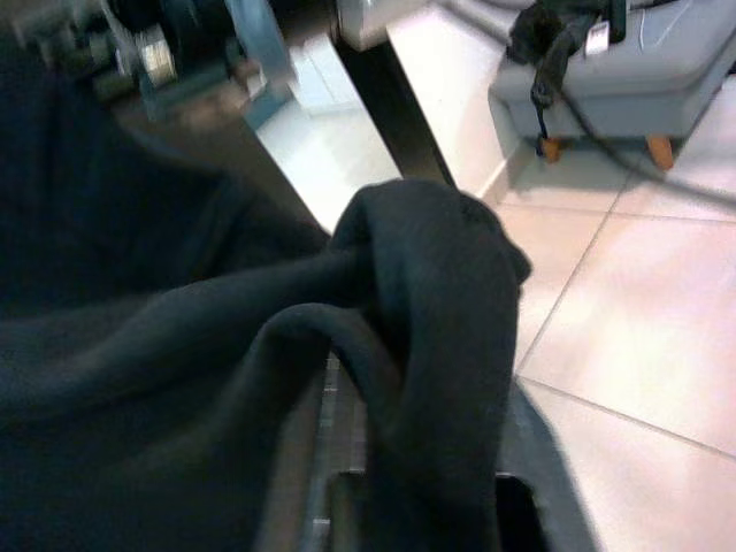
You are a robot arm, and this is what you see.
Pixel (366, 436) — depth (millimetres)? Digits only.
64
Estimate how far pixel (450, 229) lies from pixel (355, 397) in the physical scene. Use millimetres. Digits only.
30
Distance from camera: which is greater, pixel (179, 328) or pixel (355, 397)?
pixel (179, 328)
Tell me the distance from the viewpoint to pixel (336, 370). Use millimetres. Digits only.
73
